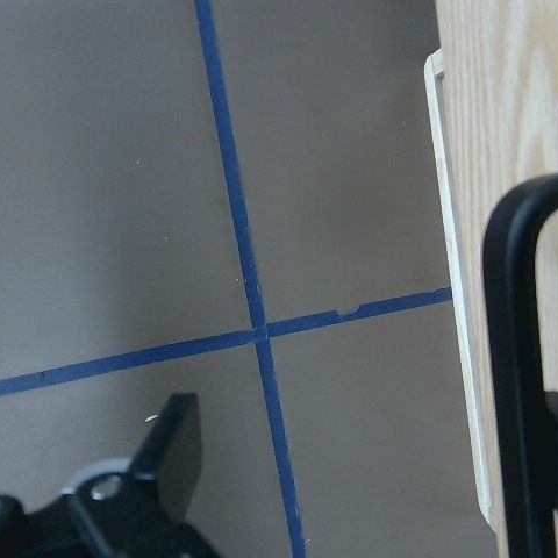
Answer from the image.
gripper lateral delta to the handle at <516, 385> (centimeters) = 3.4 right
